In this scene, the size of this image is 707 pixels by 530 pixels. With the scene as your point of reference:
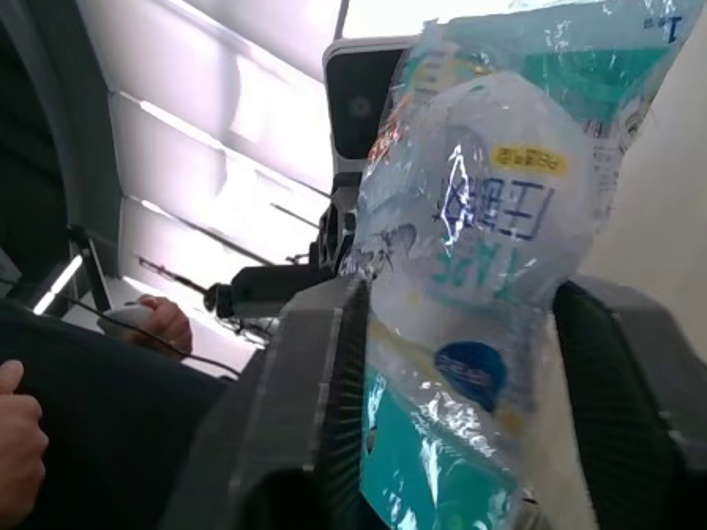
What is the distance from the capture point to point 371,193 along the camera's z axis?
12.9cm

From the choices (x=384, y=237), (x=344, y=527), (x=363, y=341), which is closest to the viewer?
(x=344, y=527)

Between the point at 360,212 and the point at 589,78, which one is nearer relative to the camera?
the point at 589,78

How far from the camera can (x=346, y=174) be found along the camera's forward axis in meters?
0.266

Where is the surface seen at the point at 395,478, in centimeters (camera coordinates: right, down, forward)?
(0.8, 4.4, 12.8)

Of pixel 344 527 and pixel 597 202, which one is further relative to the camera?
pixel 597 202

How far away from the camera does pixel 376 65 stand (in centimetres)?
24.4

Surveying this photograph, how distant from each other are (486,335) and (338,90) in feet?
0.534

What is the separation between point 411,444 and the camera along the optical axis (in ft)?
0.397

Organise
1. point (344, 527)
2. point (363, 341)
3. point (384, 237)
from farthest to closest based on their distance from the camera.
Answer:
point (384, 237) → point (363, 341) → point (344, 527)

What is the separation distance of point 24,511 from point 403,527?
39.2cm

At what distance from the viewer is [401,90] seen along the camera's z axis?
13.1 centimetres

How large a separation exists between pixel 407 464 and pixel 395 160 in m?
0.060

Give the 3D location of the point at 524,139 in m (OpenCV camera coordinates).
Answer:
(0.028, -0.020, 0.099)

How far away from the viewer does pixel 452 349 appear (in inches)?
4.57

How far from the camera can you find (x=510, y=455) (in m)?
0.106

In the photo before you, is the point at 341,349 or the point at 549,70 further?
the point at 549,70

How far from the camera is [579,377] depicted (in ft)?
0.278

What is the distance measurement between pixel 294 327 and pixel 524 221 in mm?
44

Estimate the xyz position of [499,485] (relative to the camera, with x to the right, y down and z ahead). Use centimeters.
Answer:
(2.5, 3.8, 10.7)

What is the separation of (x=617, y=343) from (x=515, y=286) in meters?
0.031

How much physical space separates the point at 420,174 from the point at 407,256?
0.061ft

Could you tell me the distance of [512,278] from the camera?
0.332 feet
